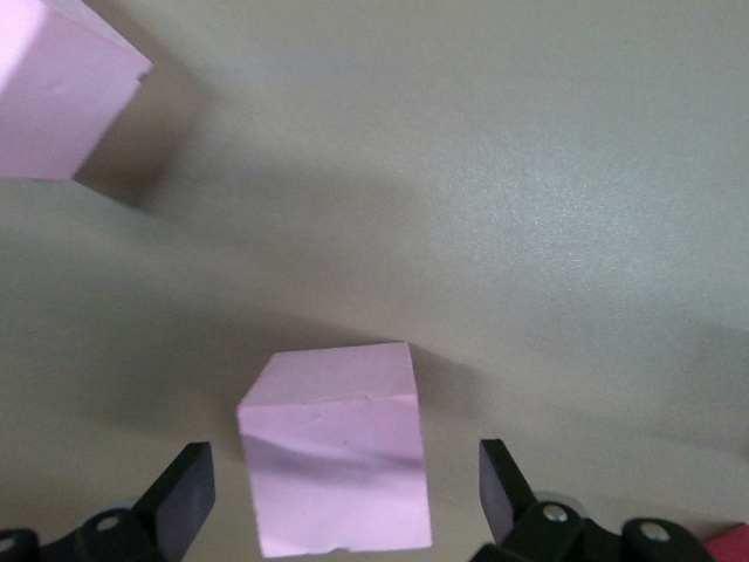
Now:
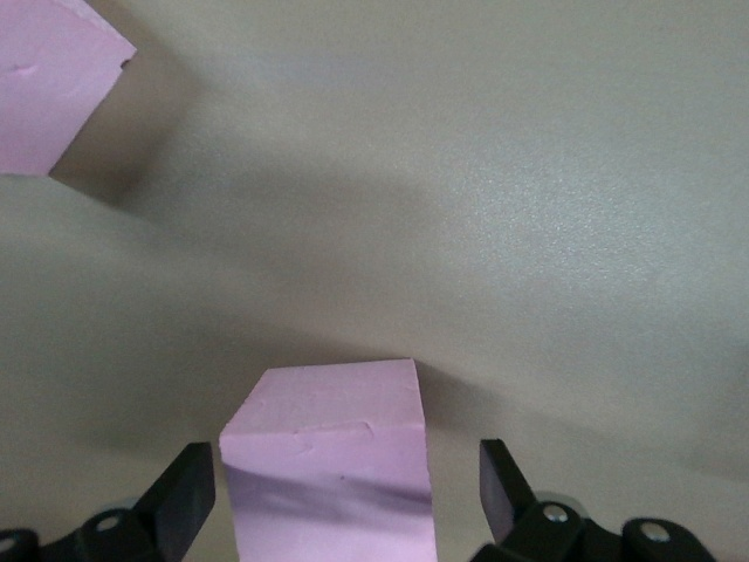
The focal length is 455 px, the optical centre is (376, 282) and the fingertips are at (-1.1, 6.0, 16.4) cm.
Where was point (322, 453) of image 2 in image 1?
[328, 421]
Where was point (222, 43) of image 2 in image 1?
[230, 57]
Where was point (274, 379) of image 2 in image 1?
[282, 361]
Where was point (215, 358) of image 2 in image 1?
[227, 344]
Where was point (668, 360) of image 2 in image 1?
[636, 339]
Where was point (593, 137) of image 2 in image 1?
[567, 140]
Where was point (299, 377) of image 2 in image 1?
[304, 359]
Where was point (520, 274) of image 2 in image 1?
[502, 264]
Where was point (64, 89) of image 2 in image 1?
[90, 102]
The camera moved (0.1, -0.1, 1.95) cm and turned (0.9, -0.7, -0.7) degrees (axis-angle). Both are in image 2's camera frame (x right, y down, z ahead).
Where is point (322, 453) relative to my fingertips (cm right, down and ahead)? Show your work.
In image 1: (328, 421)
Lens distortion: small
Corrected for the turn = (328, 421) rotated by (-0.9, 0.7, 0.7) degrees = (332, 428)
Shift in y = 428 - 453 = -25 px
Pixels from centre = 428 - 282 = 146 px
Depth = (focal length · move down - pixels from centre · move ahead) / shift = (455 · (-0.1) - 146 · 1.95) / (-25) = (-45.5 - 284.7) / (-25) = -330.2 / (-25) = 13.2 cm
Right of the camera = (x - centre x) · depth / focal length = (322 - 376) · 13.2 / 455 = -1.6 cm
Down from the camera = (y - centre y) · depth / focal length = (453 - 282) · 13.2 / 455 = 5.0 cm
From the fingertips = (right, down, depth) - fingertips = (-1.6, 5.0, 13.2) - (-1.1, 6.0, 16.4) = (-0.5, -1.0, -3.2) cm
Between the fingers? maybe
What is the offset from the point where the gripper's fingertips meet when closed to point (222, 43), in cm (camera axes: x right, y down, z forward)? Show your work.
In image 1: (230, 57)
Lens distortion: small
Corrected for the turn = (230, 57) rotated by (-0.9, 0.7, 0.7) degrees = (240, 65)
Shift in y = 65 - 43 = 22 px
Pixels from centre = 65 - 282 = -217 px
Depth = (focal length · move down - pixels from centre · move ahead) / shift = (455 · (-0.1) - (-217) · 1.95) / 22 = (-45.5 - (-423.15)) / 22 = 377.65 / 22 = 17.2 cm
Right of the camera ≈ -5.9 cm
Down from the camera ≈ -9.2 cm
From the fingertips = (right, down, depth) - fingertips = (-5.9, -9.2, 17.2) - (-1.1, 6.0, 16.4) = (-4.8, -15.2, 0.8) cm
Between the fingers? no
